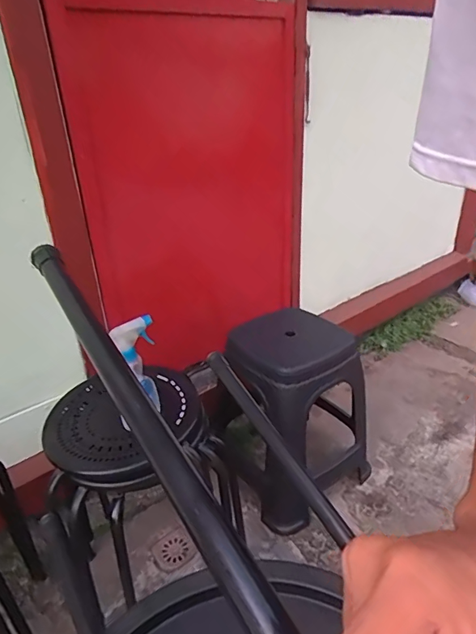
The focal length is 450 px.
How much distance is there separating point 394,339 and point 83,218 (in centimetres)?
146.5

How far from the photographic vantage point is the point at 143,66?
1.218m

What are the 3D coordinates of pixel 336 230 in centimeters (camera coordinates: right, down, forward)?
(40.1, -35.0, 181.0)

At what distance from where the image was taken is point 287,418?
1.036m

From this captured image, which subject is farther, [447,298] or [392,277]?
[447,298]

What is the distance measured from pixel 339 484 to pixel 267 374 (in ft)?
1.522

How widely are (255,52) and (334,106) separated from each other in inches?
12.80

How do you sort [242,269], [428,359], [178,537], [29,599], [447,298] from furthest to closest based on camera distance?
[447,298] → [428,359] → [242,269] → [178,537] → [29,599]

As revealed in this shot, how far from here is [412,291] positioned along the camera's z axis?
2220 millimetres

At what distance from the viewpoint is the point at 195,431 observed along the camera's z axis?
82.0 cm

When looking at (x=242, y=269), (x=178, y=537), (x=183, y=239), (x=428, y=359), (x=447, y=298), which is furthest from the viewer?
(x=447, y=298)

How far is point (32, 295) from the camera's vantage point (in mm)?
1100

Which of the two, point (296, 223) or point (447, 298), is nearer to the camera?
point (296, 223)

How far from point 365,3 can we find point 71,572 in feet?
5.824

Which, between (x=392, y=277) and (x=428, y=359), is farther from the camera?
(x=392, y=277)

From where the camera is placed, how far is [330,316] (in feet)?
6.101

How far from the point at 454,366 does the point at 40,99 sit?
1.749 meters

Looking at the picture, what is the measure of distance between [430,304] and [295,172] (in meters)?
1.191

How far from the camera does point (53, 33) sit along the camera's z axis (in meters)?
1.026

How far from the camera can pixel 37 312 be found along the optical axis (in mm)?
1138

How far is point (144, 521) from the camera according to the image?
1204 millimetres

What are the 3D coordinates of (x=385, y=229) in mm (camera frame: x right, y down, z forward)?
(663, -395, 2013)

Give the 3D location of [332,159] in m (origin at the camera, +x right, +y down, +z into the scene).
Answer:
(0.360, -0.603, 1.705)
